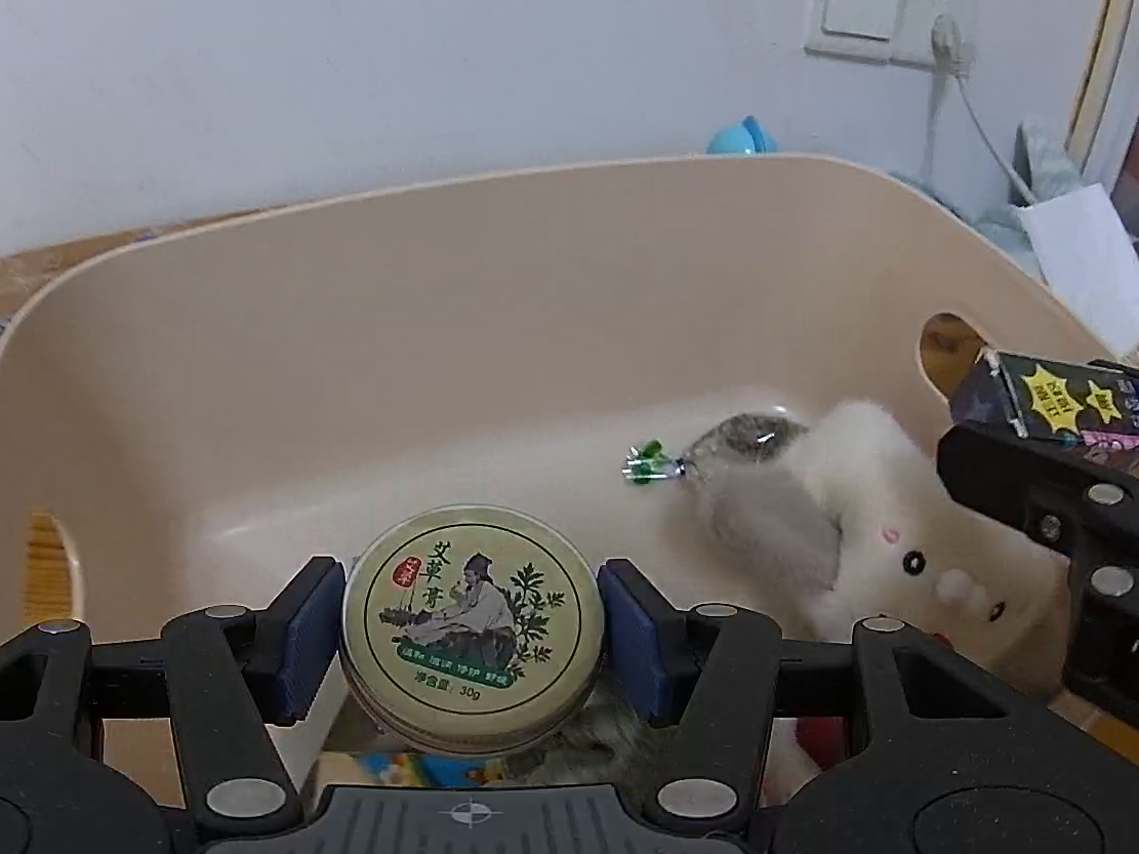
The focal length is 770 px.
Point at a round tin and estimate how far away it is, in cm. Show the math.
Pixel: (472, 611)
Opposite edges: (343, 622), (601, 638)
Size in pixels = sqrt((601 - 343)^2 + (638 - 622)^2) = 258 px
Physical size ≈ 4.5 cm
Distance from the camera = focal length * physical size / size in pixels = 770 * 4.5 / 258 = 13.4 cm
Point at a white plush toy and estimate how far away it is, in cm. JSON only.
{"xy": [847, 528], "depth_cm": 18.0}
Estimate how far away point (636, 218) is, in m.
0.247
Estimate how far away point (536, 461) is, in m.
0.290
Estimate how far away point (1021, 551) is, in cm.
15.6
